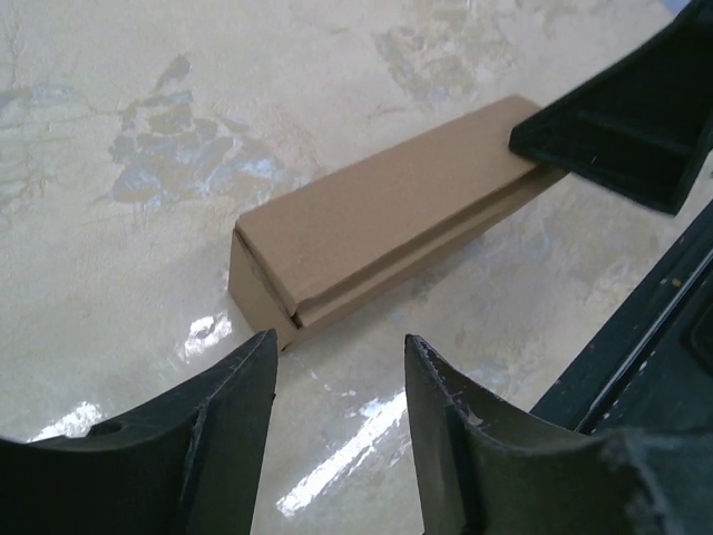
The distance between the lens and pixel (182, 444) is 3 in.
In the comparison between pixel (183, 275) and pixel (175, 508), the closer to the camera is pixel (175, 508).
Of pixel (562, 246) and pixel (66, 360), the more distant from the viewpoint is pixel (562, 246).
